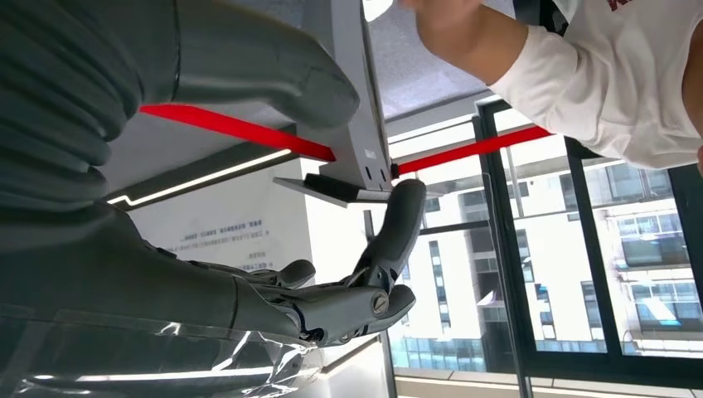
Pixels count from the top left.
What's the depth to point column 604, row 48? The depth is 21.0 inches.
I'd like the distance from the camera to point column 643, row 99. Depth: 20.2 inches.
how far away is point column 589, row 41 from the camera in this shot I'd say 21.6 inches.
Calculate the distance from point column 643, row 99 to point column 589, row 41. Approximately 4.7 inches.
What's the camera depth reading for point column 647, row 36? Looks like 19.7 inches.
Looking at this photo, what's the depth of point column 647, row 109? Approximately 20.3 inches.
